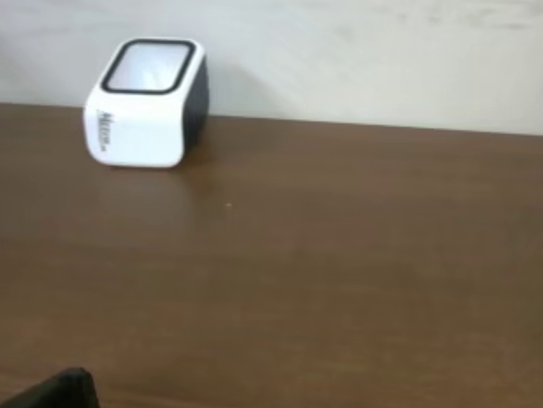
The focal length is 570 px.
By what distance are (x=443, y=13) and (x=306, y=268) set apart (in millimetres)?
311

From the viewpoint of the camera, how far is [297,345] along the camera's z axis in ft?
1.119

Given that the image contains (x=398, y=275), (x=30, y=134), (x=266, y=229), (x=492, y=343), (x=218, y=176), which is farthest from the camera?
(x=30, y=134)

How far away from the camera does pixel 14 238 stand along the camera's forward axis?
46.8 cm

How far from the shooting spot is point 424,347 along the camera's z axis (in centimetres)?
32.9

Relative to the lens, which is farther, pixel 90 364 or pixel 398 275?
pixel 398 275

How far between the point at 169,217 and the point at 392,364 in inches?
9.09

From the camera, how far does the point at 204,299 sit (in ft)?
1.267

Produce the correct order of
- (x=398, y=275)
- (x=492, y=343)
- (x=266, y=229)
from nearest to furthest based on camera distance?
(x=492, y=343), (x=398, y=275), (x=266, y=229)

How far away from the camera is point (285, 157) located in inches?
22.01

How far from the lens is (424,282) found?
38.0cm

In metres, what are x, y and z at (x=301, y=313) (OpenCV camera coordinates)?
(0.020, 0.070, 0.365)

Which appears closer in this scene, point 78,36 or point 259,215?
point 259,215

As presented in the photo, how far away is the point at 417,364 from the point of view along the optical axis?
1.046 feet

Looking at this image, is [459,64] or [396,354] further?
[459,64]

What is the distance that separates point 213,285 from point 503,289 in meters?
0.196

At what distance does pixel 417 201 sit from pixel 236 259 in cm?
16.3

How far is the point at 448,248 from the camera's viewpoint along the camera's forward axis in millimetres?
413

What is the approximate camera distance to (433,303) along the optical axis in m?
0.362

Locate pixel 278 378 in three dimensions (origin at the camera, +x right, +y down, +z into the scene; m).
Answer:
(0.005, 0.097, 0.321)

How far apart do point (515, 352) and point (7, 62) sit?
0.634m

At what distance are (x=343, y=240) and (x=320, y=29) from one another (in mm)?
260

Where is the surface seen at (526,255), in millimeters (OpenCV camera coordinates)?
(188, 39, 396)
